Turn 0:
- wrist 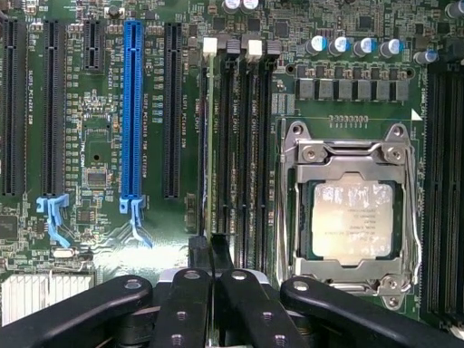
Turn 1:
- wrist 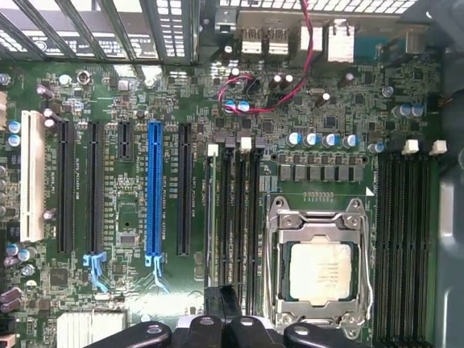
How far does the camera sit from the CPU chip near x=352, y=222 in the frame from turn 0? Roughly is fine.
19 cm.
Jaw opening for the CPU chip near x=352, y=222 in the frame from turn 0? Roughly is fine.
4 cm.
